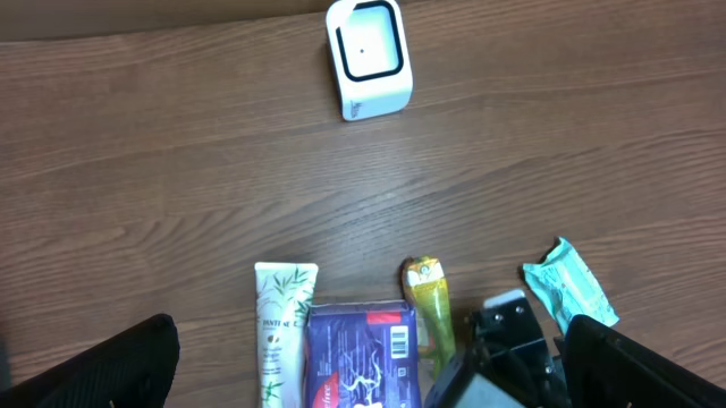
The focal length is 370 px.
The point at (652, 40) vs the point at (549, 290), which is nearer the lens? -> The point at (549, 290) is in front.
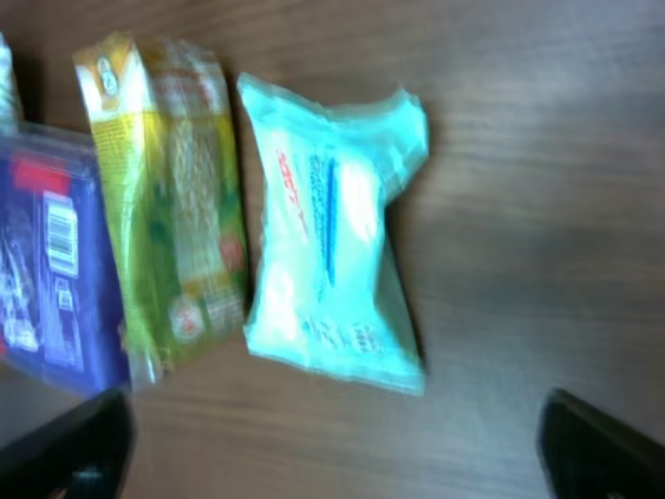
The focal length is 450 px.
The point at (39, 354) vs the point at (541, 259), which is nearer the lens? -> The point at (541, 259) is in front.
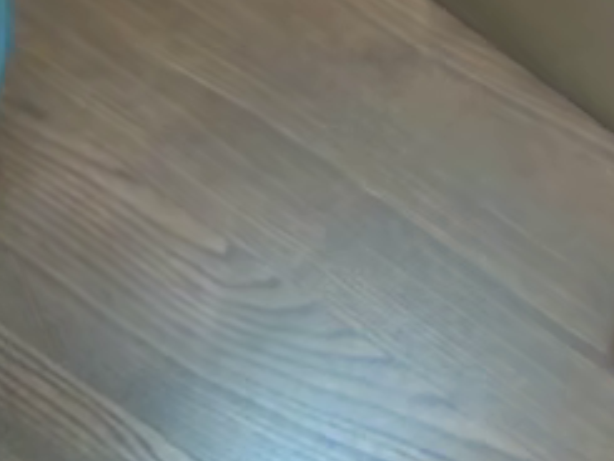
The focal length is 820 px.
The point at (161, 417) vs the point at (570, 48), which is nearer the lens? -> The point at (161, 417) is in front.
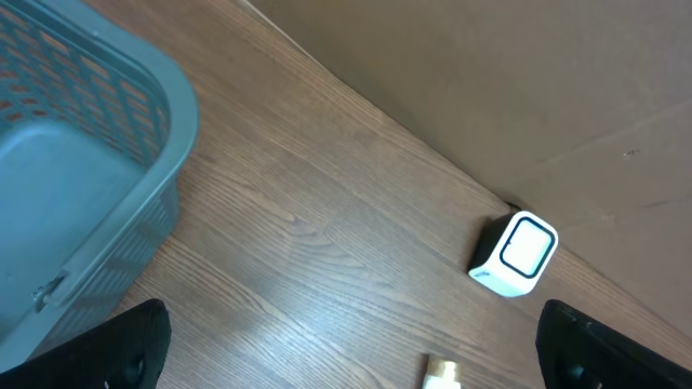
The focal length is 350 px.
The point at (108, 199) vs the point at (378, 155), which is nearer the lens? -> The point at (108, 199) is in front.
